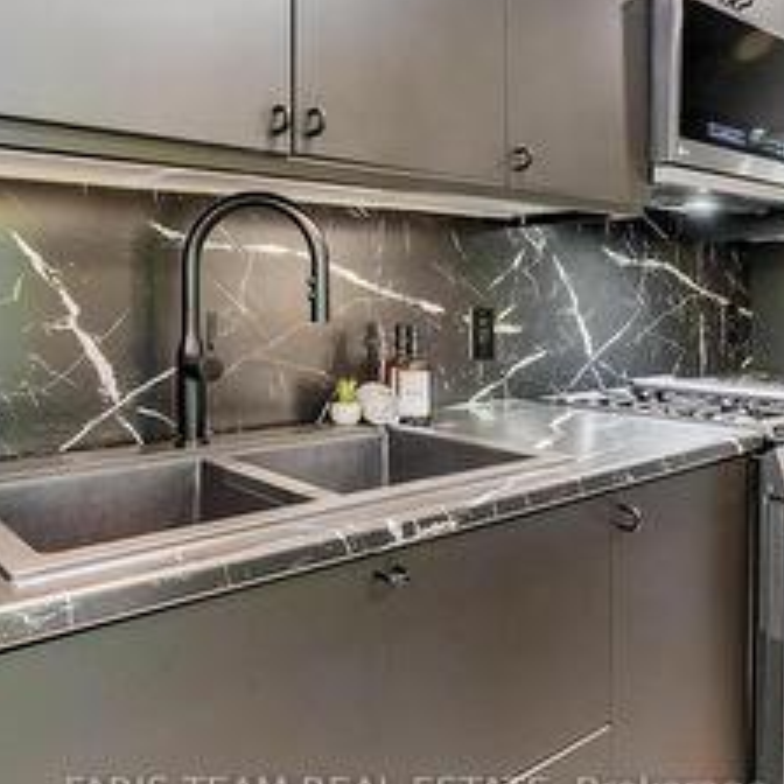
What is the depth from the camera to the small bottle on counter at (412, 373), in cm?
180.4
